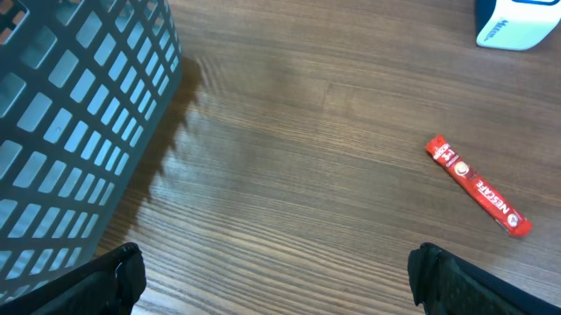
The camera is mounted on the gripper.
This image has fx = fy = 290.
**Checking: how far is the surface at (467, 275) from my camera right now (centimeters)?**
The surface at (467, 275) has a depth from the camera of 7.2 centimetres.

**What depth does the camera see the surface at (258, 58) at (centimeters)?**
Along the camera's viewing axis, the surface at (258, 58) is 42.8 centimetres out.

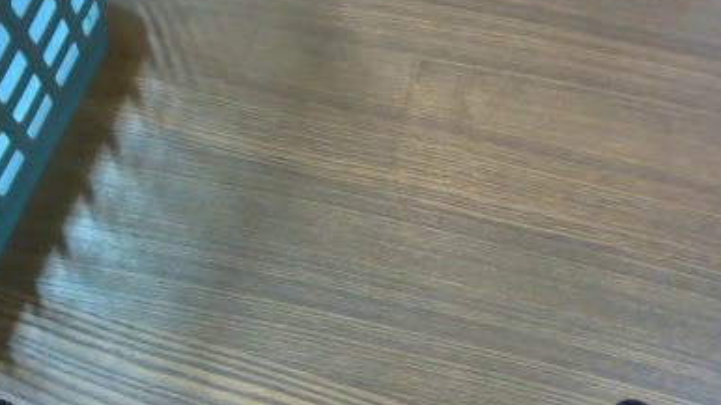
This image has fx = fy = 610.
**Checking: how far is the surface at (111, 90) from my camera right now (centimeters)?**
The surface at (111, 90) has a depth from the camera of 39.7 centimetres.

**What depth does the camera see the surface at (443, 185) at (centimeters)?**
Along the camera's viewing axis, the surface at (443, 185) is 39.0 centimetres out.

